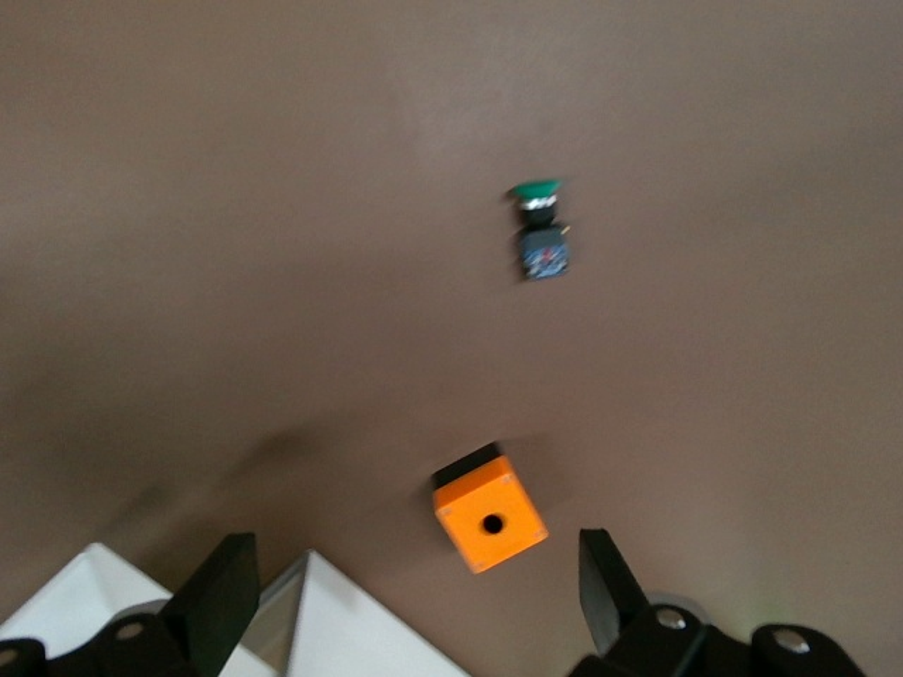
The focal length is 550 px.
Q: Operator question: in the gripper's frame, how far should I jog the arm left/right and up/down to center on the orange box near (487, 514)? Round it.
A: right: 4 cm and down: 13 cm
